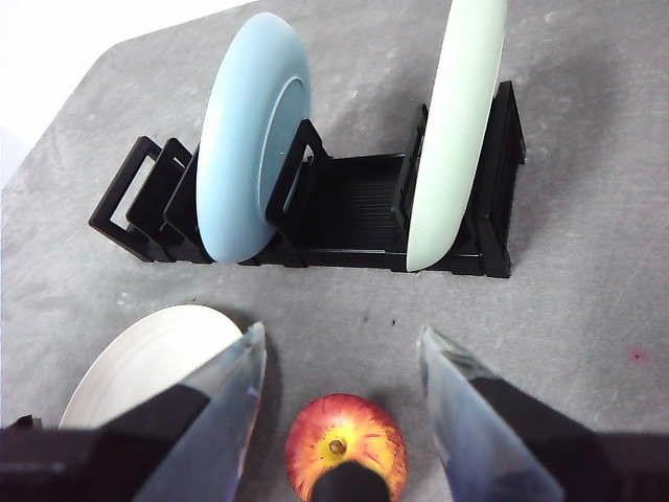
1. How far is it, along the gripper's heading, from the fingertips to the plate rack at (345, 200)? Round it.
32 centimetres
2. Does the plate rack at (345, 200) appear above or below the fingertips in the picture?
above
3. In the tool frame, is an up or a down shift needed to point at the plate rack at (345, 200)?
down
